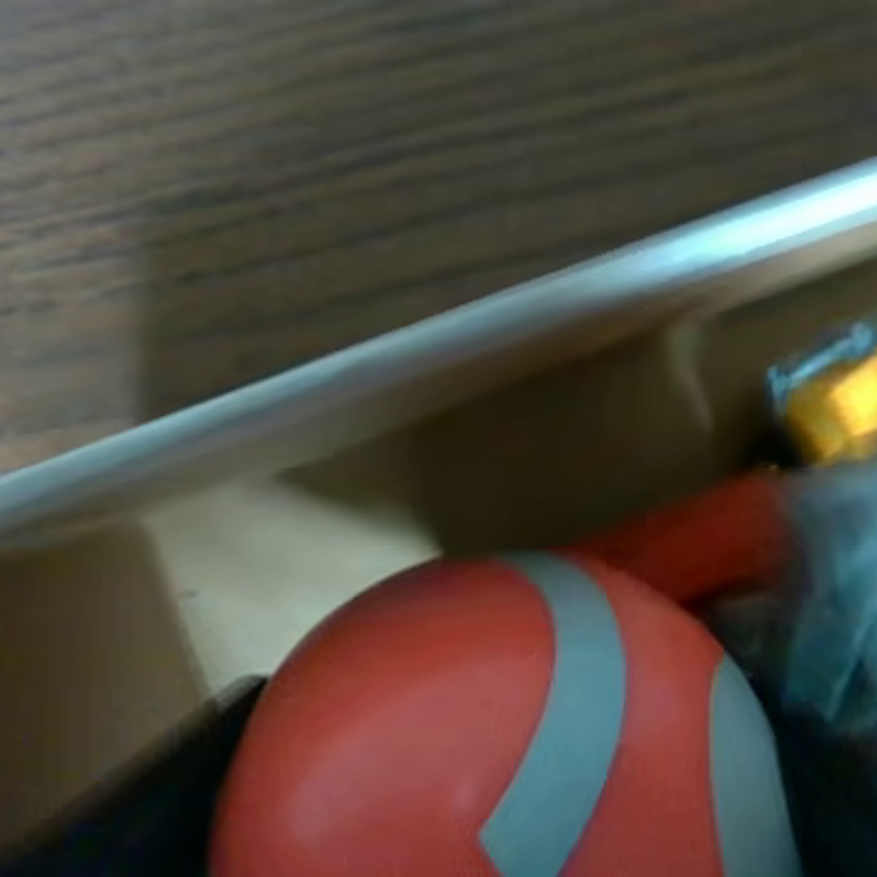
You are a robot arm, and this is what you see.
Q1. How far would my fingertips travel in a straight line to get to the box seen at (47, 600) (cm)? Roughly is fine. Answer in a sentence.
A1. I estimate 10 cm.

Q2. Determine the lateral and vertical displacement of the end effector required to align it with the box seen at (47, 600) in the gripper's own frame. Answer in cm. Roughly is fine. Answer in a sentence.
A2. Move 9 cm to the left and 2 cm down.

